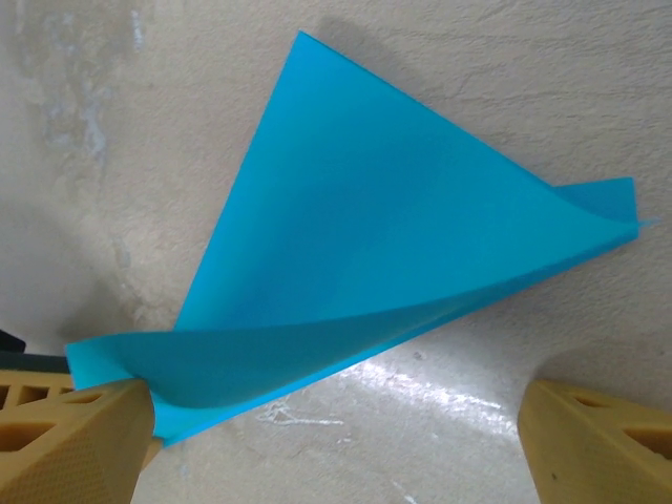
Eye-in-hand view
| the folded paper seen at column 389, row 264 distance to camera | 9.9 cm |
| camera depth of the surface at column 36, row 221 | 18.3 cm |
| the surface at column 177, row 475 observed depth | 16.4 cm |
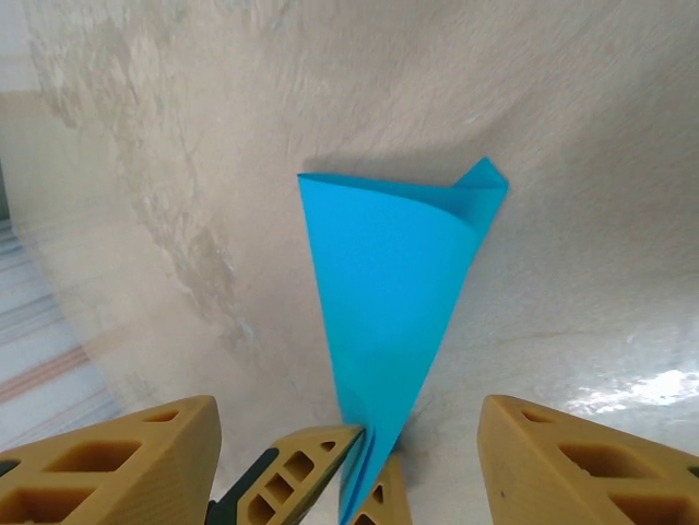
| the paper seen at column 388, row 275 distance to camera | 16.2 cm |
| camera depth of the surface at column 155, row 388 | 47.5 cm |
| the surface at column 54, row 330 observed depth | 70.3 cm |
